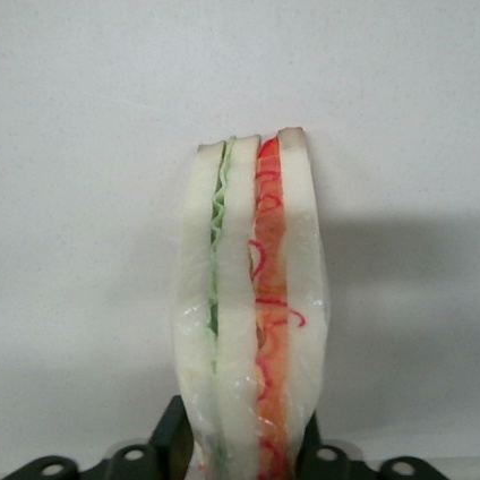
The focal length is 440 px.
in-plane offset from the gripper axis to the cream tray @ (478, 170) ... 10.0 centimeters right, then 9.3 centimeters up.
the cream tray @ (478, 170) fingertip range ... 14.4 centimeters.
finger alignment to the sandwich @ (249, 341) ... 0.4 centimeters right, then 3.9 centimeters up.
